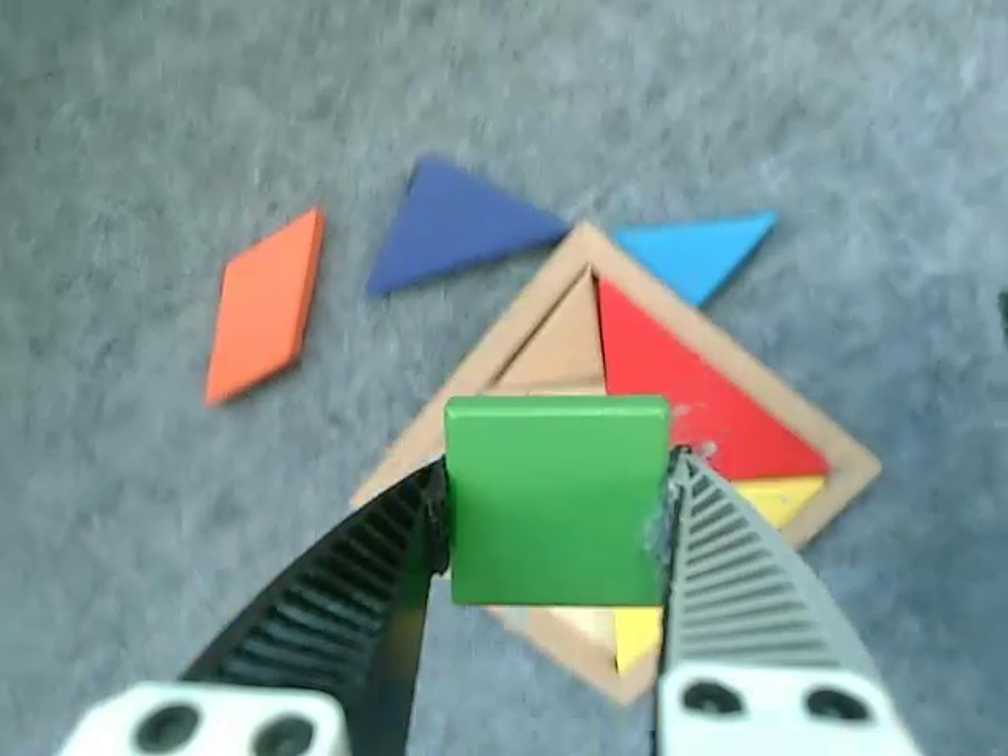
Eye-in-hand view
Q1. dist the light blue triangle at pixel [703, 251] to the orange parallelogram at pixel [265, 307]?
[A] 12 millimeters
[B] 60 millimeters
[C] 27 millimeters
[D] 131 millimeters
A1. [D]

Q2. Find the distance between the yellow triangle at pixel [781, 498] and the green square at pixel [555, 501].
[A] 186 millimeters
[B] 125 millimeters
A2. [B]

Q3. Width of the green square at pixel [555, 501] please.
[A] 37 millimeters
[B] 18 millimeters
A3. [A]

